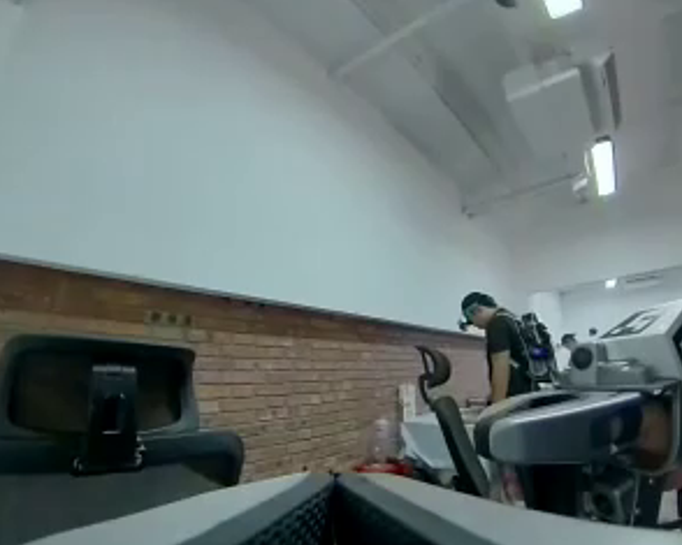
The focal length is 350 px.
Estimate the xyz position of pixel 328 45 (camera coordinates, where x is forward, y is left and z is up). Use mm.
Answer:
(2128, 77, 1514)

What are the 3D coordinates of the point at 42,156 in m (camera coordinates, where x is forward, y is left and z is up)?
(0.925, 0.978, 0.404)

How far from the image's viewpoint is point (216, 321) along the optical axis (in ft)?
4.71

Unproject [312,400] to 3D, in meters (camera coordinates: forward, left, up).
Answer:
(1.750, 0.151, -0.668)

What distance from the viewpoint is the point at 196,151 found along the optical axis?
1.41 m

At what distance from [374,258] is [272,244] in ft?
2.75

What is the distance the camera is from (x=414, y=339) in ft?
8.70

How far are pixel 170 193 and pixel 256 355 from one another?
80.0cm

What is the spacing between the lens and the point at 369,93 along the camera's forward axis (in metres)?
2.57

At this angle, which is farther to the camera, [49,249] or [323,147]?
[323,147]

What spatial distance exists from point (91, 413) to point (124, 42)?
1.53 m

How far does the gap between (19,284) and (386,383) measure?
6.771 feet

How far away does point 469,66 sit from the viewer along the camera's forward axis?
8.066 ft

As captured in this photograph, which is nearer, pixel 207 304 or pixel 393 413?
pixel 207 304

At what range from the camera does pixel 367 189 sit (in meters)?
2.37

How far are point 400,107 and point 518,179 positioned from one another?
72.31 inches

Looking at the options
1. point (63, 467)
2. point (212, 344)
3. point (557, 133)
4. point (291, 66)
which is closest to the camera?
point (63, 467)

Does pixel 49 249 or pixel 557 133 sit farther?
pixel 557 133

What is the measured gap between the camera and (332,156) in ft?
7.02

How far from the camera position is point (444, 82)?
102.61 inches

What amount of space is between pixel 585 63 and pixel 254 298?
7.927 ft

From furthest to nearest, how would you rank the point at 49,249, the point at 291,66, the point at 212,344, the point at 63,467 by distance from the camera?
the point at 291,66
the point at 212,344
the point at 49,249
the point at 63,467

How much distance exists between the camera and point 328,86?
88.20 inches
